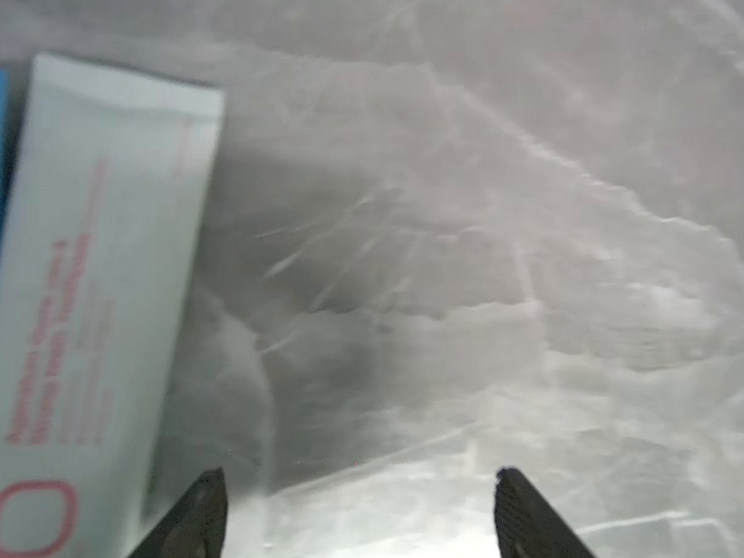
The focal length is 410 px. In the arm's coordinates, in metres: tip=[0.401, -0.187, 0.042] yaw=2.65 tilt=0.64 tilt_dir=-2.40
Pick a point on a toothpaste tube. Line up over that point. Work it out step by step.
Toothpaste tube: at (79, 298)
Going straight down, the gripper lands at: (348, 447)
Offset right in the picture ≈ -0.075 m
Offset up in the picture ≈ 0.043 m
Picture right, in the arm's axes = (cos(yaw), sin(yaw)) = (cos(2.65), sin(2.65)) = (-0.882, 0.472)
Picture up, in the arm's axes = (-sin(yaw), cos(yaw)) = (-0.472, -0.882)
Move = offset right × picture right + offset up × picture up = -0.075 × (-0.882, 0.472) + 0.043 × (-0.472, -0.882) = (0.046, -0.073) m
Goal = tip + move = (0.401, -0.187) + (0.046, -0.073) = (0.447, -0.260) m
Distance to move = √(0.046² + (-0.073)²) = 0.086 m
Already lined up (within 0.02 m)? 0.086 ≥ 0.02, so no
